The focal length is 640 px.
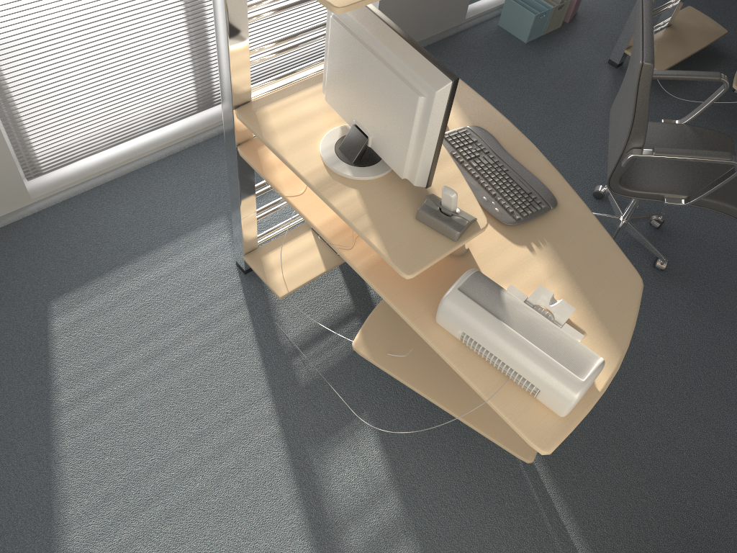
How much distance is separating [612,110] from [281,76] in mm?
1552

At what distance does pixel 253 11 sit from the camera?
3.02m

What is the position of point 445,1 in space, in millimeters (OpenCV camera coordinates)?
(466, -1659, 3847)

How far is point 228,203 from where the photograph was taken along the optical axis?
300 cm

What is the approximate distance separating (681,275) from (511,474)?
4.56 ft

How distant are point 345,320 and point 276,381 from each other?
0.40 metres

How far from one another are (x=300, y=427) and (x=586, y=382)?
3.78ft

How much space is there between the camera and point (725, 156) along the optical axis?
7.72ft

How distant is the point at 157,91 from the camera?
117 inches

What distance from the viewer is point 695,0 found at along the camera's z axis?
4.71 meters

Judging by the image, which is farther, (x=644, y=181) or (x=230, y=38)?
(x=644, y=181)

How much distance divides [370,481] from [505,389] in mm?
785

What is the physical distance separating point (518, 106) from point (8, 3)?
258cm

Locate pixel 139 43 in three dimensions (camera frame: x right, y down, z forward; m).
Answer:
(-0.98, -1.00, 2.73)

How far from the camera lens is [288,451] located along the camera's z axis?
231 centimetres

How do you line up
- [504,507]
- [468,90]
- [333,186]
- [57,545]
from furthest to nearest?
[468,90] > [504,507] > [57,545] > [333,186]

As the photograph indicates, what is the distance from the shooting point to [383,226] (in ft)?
5.95

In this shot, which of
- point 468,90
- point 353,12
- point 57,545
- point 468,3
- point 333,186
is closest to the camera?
point 353,12

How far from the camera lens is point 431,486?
7.50ft

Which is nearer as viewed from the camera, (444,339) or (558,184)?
(444,339)

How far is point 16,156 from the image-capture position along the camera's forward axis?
272 cm

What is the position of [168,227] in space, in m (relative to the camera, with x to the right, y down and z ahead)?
(-0.90, -0.22, 2.87)

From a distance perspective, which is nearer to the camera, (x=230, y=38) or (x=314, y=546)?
(x=230, y=38)
